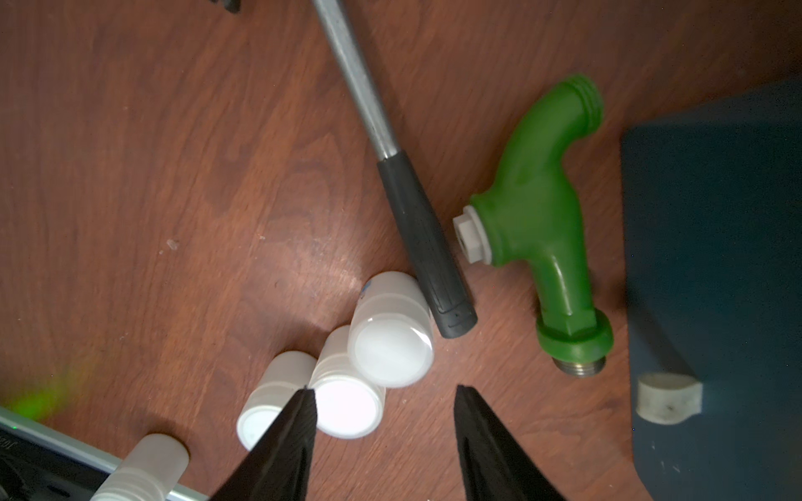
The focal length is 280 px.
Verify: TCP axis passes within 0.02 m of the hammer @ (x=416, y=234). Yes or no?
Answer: no
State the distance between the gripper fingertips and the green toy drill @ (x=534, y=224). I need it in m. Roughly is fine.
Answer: 0.08
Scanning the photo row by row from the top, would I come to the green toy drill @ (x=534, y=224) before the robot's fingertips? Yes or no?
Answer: yes
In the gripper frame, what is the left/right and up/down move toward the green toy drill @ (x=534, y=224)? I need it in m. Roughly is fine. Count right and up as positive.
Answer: (0.05, 0.05)
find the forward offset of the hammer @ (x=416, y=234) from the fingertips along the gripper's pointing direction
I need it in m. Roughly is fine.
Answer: 0.04
